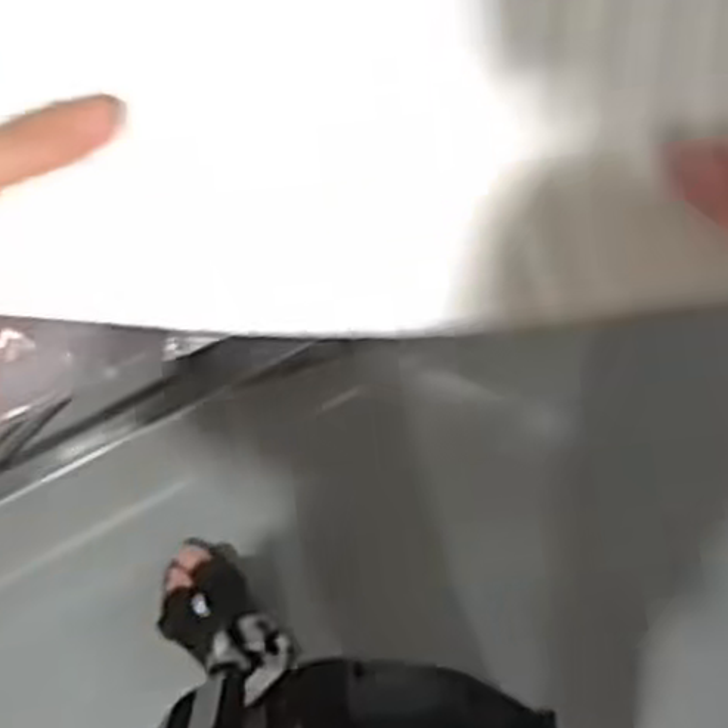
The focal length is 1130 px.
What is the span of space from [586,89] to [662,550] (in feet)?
4.262

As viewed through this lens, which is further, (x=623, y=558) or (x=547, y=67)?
(x=623, y=558)

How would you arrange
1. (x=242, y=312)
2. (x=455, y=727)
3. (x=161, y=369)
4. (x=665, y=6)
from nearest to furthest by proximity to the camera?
1. (x=665, y=6)
2. (x=242, y=312)
3. (x=455, y=727)
4. (x=161, y=369)

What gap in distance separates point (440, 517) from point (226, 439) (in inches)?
12.65

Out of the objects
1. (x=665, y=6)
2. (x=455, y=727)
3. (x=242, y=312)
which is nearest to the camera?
(x=665, y=6)

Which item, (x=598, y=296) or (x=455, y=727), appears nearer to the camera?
(x=598, y=296)

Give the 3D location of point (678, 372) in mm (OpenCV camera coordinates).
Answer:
(420, 11, 1501)

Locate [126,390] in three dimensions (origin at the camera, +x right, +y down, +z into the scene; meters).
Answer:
(-0.302, 0.033, 1.444)

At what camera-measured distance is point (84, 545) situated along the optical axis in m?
1.455

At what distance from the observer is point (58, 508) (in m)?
1.445

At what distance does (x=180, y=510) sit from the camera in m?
1.459

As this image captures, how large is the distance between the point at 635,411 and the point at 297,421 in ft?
1.518

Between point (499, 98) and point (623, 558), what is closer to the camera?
point (499, 98)

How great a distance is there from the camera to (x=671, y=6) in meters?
0.329

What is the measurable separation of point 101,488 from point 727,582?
82.9 cm

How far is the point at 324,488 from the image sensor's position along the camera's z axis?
1.463 metres

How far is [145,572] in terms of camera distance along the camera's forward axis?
1.459 meters

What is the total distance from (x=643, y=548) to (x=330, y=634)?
45.2 centimetres

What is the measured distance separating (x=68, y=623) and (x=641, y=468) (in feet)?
2.560

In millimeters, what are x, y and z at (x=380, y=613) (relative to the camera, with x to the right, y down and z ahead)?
(22, 323, 1487)

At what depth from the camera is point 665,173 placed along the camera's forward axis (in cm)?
33.2

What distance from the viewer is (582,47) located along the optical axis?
0.332 m

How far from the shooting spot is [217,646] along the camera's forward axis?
1283mm
